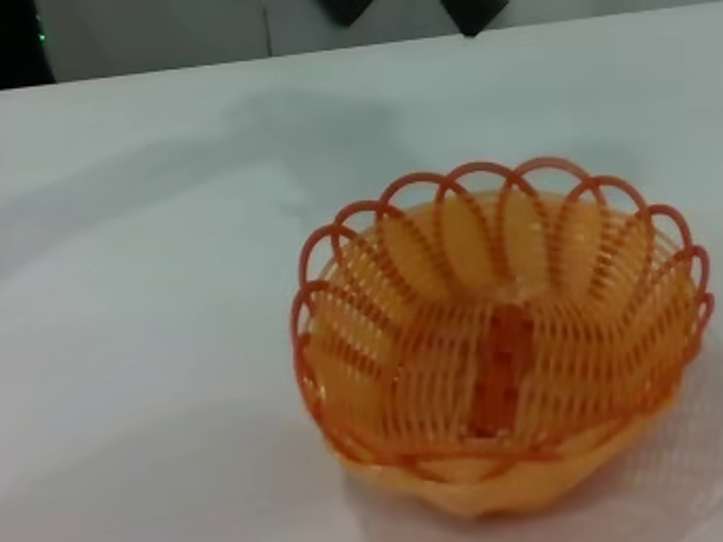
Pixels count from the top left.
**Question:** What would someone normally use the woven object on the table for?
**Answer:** It is normally used for holding or serving things such as fruit or bread.

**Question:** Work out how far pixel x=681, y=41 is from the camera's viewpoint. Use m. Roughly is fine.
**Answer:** ~0.77 m

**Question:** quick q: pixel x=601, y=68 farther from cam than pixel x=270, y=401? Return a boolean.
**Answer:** true

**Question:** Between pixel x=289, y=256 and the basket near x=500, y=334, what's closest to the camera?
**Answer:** the basket near x=500, y=334

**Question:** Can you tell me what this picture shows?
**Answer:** An orange woven basket with a looped red-orange rim sits on a pale tabletop, with two dark gripper tips poking in at the top edge.

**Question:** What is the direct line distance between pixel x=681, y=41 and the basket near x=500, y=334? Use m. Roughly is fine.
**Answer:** ~0.37 m

